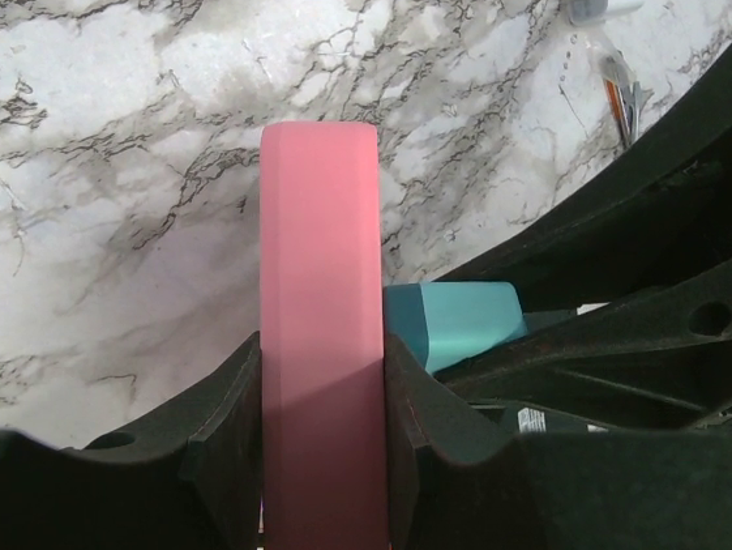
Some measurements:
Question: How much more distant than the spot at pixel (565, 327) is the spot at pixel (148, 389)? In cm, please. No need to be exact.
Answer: ~6 centimetres

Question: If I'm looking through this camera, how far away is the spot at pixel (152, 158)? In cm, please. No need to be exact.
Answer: ~20 centimetres

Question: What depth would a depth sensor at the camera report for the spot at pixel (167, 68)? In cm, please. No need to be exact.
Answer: ~20 centimetres

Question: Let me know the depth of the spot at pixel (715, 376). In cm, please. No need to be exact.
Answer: ~15 centimetres

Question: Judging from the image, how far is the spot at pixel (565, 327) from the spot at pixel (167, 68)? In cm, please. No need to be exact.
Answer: ~17 centimetres

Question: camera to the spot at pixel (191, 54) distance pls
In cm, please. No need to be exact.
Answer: ~20 centimetres

